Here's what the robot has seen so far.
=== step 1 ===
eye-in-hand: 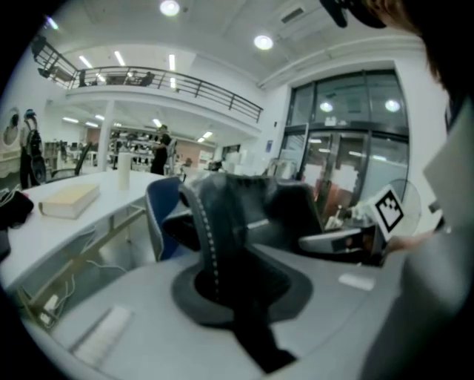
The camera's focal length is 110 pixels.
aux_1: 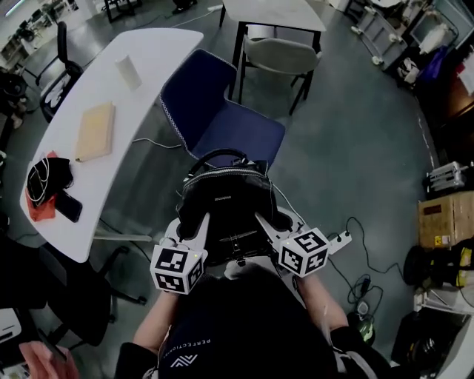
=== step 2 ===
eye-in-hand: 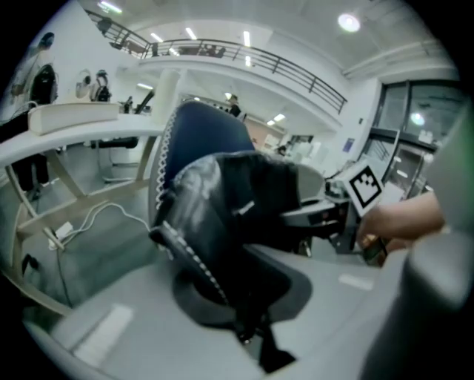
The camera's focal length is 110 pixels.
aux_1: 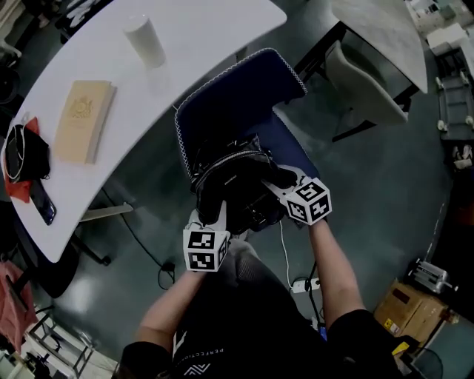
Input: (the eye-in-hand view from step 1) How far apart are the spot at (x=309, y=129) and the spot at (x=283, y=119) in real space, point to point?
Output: 3.5 feet
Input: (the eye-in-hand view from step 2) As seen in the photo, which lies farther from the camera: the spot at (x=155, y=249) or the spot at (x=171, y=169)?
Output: The spot at (x=155, y=249)
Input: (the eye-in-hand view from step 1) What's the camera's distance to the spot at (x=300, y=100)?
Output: 9.4 feet
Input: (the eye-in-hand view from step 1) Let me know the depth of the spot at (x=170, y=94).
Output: 7.5 feet
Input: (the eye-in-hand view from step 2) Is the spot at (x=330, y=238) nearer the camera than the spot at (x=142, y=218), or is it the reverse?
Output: The spot at (x=330, y=238)
